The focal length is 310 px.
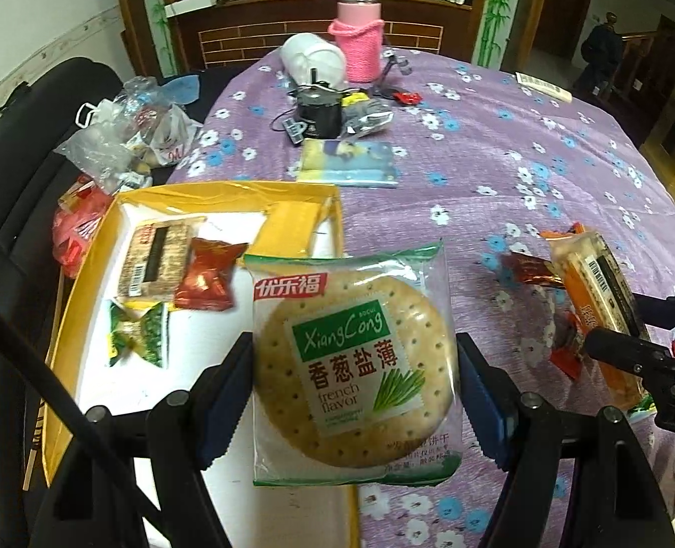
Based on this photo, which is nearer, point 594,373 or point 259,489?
point 259,489

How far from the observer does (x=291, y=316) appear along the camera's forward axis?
109mm

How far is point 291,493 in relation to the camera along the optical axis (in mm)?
166

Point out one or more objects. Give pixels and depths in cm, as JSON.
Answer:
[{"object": "cracker", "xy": [354, 370], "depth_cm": 10.2}]

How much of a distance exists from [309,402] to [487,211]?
0.922ft

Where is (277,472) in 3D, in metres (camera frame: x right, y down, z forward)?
(-0.023, 0.073, 0.094)

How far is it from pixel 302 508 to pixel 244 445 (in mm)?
59

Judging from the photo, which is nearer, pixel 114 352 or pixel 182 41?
pixel 114 352

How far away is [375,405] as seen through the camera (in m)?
0.097

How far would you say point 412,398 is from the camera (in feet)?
0.318

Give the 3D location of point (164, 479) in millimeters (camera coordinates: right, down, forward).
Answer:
(-37, 44, 47)

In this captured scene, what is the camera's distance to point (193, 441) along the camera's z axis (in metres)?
0.065

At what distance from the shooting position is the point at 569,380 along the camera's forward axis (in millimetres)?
198

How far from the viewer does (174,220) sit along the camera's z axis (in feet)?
0.844

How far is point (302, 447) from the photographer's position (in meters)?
0.095

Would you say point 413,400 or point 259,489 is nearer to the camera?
point 413,400

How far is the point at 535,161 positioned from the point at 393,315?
0.386 meters

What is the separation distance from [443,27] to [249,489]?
52.44 inches
